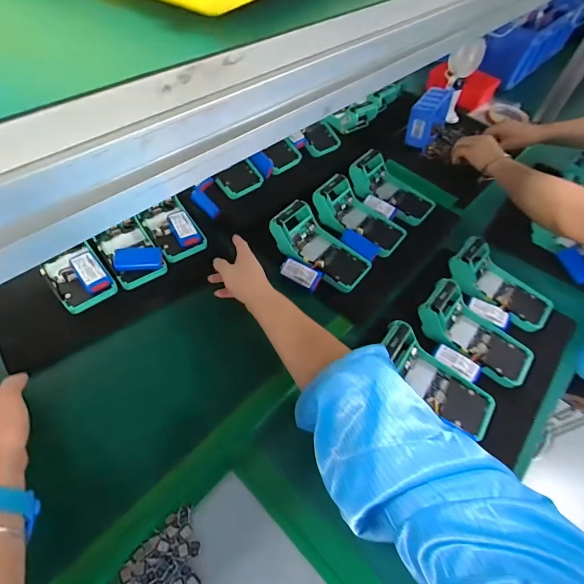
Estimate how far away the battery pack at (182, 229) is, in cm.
59.5
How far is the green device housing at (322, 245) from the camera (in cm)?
58.7
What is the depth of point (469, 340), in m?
0.500
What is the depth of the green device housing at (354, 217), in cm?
64.6
